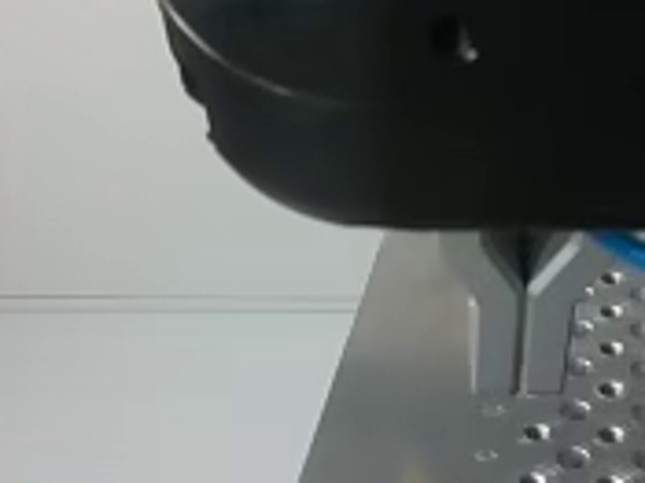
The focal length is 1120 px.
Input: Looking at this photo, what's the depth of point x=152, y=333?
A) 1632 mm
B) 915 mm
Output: A
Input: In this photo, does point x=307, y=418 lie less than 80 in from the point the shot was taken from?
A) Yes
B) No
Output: A
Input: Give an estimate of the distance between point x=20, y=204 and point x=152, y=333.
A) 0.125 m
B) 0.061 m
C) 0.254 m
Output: C
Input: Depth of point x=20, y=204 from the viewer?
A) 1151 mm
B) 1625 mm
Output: B
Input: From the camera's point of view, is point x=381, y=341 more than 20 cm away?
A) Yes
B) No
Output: A
